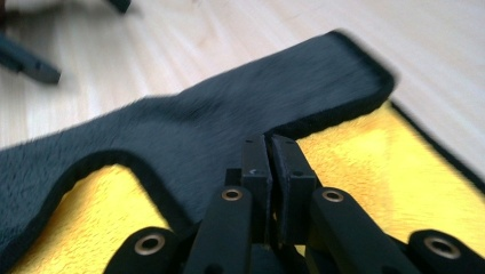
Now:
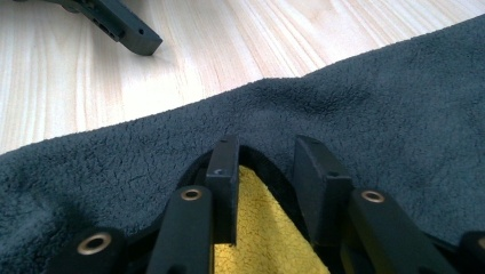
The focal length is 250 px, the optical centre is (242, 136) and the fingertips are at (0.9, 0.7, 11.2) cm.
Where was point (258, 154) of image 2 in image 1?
[132, 157]
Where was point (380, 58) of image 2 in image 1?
[234, 74]
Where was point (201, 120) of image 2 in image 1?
[90, 135]
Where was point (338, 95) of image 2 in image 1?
[197, 105]
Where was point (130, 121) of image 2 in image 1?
[25, 142]
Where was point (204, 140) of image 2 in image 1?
[92, 151]
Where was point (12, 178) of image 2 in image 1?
out of view
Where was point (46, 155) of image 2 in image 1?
out of view
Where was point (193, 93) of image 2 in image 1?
[92, 113]
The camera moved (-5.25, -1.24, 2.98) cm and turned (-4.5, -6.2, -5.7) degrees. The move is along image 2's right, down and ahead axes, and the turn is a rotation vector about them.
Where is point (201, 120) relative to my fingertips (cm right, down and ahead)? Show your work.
In image 1: (90, 135)
Lens distortion: small
Without the rotation = (90, 135) rotated by (4.5, 6.2, 5.7) degrees = (126, 103)
Parallax in x = 126 - 201 = -75 px
Pixels from centre = 126 - 242 = -116 px
Depth = (focal length * move right - pixels from centre * move ahead) / parallax = (250 * (-5.25) - (-116) * 2.98) / (-75) = (-1312.5 - (-345.68)) / (-75) = -966.82 / (-75) = 12.9 cm
Right of the camera = (x - centre x) * depth / focal length = (201 - 242) * 12.9 / 250 = -2.1 cm
Down from the camera = (y - centre y) * depth / focal length = (120 - 136) * 12.9 / 250 = -0.8 cm
Offset = (right, down, depth) - fingertips = (-2.1, -0.8, 12.9) - (0.9, 0.7, 11.2) = (-3.0, -1.5, 1.7) cm
Would closing now pinch that exact spot? no
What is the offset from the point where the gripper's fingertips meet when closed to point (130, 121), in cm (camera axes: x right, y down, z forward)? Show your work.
In image 1: (25, 142)
Lens distortion: small
Without the rotation = (25, 142) rotated by (4.5, 6.2, 5.7) degrees = (69, 104)
Parallax in x = 69 - 130 = -61 px
Pixels from centre = 69 - 242 = -173 px
Depth = (focal length * move right - pixels from centre * move ahead) / parallax = (250 * (-5.25) - (-173) * 2.98) / (-61) = (-1312.5 - (-515.54)) / (-61) = -796.96 / (-61) = 13.1 cm
Right of the camera = (x - centre x) * depth / focal length = (130 - 242) * 13.1 / 250 = -5.9 cm
Down from the camera = (y - centre y) * depth / focal length = (121 - 136) * 13.1 / 250 = -0.8 cm
Offset = (right, down, depth) - fingertips = (-5.9, -0.8, 13.1) - (0.9, 0.7, 11.2) = (-6.8, -1.5, 1.9) cm
Would closing now pinch that exact spot? no
